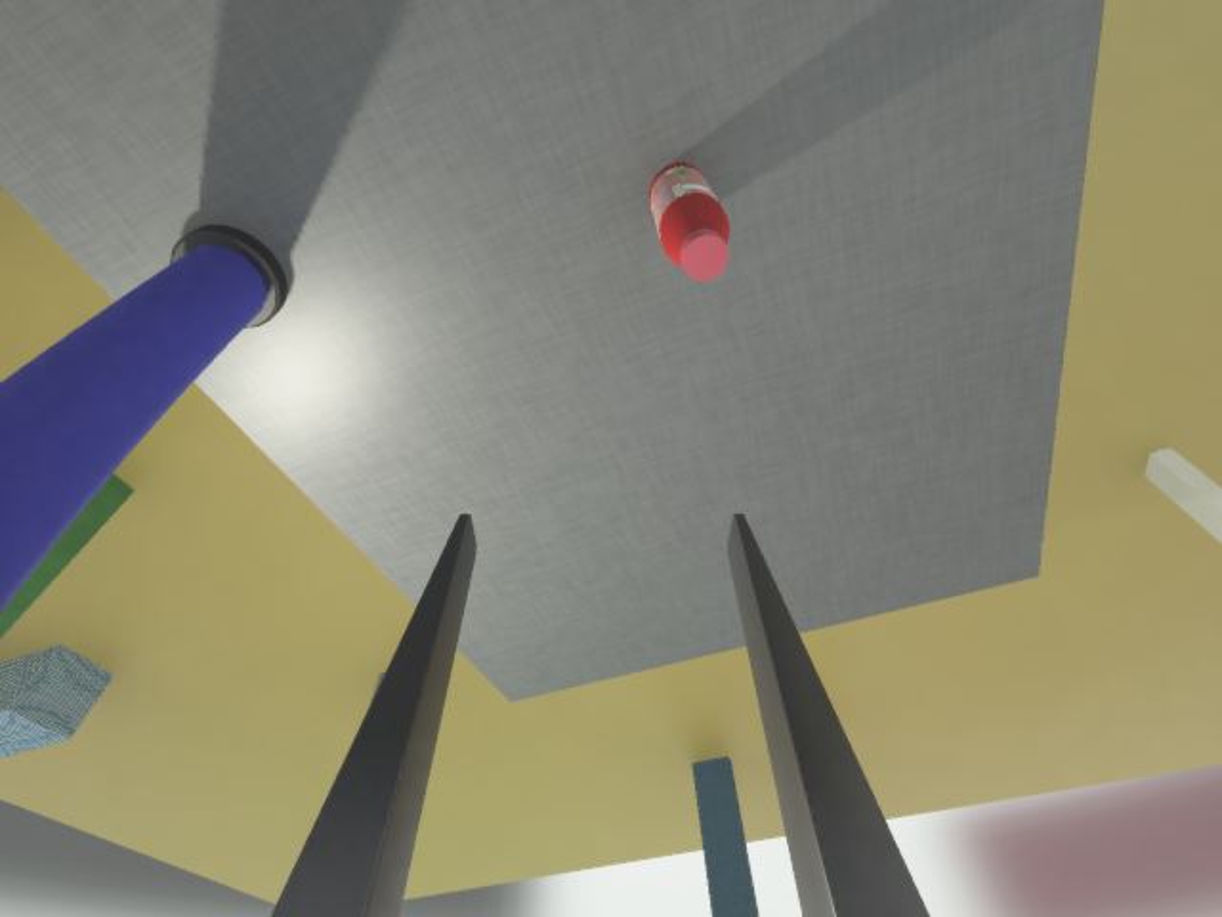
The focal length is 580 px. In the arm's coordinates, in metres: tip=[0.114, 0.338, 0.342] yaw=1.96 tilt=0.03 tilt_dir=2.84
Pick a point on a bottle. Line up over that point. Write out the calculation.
Bottle: pixel (690, 220)
Spot straight below the gripper: (594, 146)
Gap right in the picture ≈ 0.064 m
Gap up in the picture ≈ -0.021 m
Picture right, in the arm's axes = (cos(yaw), sin(yaw)) = (cos(1.96), sin(1.96)) = (-0.379, 0.925)
Picture up, in the arm's axes = (-sin(yaw), cos(yaw)) = (-0.925, -0.379)
Move = gap right · picture right + gap up · picture up = 0.064 · (-0.379, 0.925) + (-0.021) · (-0.925, -0.379) = (-0.005, 0.067) m
Goal = tip + move = (0.114, 0.338) + (-0.005, 0.067) = (0.109, 0.405) m
Distance to move = √((-0.005)² + 0.067²) = 0.067 m
Lined up before moving (within 0.02 m)? 0.067 ≥ 0.02, so no
